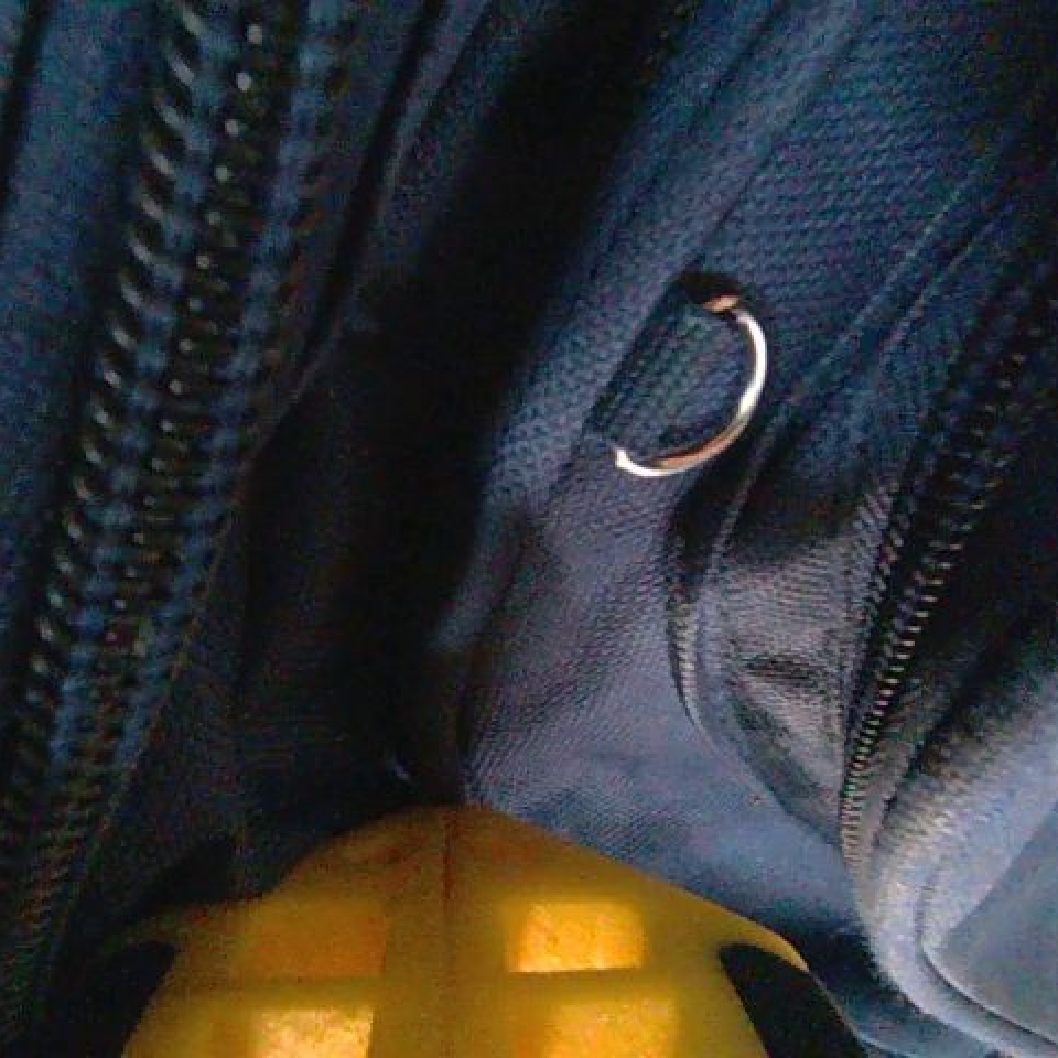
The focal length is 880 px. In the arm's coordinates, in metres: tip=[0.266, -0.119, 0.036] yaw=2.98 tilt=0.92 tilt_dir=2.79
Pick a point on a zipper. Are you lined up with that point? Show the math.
Zipper: at (981, 424)
Going straight down, the gripper lands at: (335, 787)
Offset right in the picture ≈ 0.042 m
Offset up in the picture ≈ 0.044 m
Picture right, in the arm's axes = (cos(yaw), sin(yaw)) = (cos(2.98), sin(2.98)) = (-0.987, 0.161)
Picture up, in the arm's axes = (-sin(yaw), cos(yaw)) = (-0.161, -0.987)
Move = offset right · picture right + offset up · picture up = 0.042 · (-0.987, 0.161) + 0.044 · (-0.161, -0.987) = (-0.049, -0.037) m
New position = tip + move = (0.266, -0.119) + (-0.049, -0.037) = (0.217, -0.156) m
Distance to move = √((-0.049)² + (-0.037)²) = 0.061 m
Lined up (within 0.02 m)? 0.061 ≥ 0.02, so no
